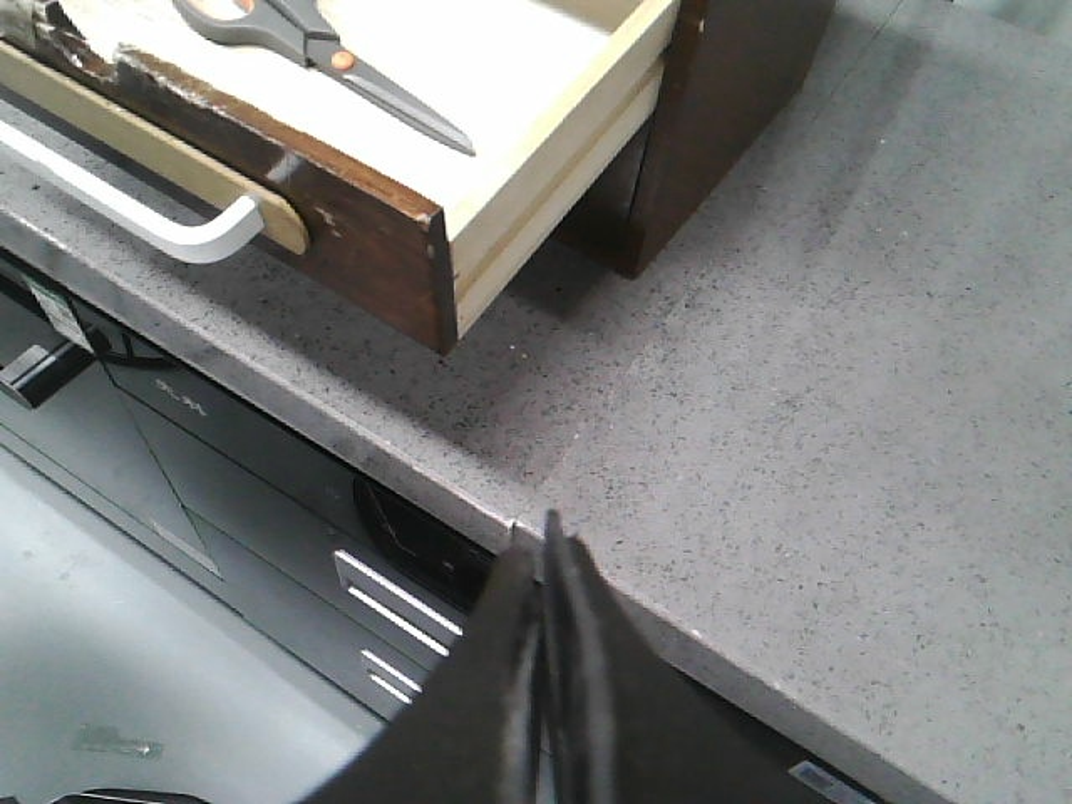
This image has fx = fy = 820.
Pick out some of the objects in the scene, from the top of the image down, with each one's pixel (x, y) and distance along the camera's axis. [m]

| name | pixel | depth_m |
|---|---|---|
| gray scissors | [293, 29] | 0.394 |
| wooden drawer box | [603, 124] | 0.349 |

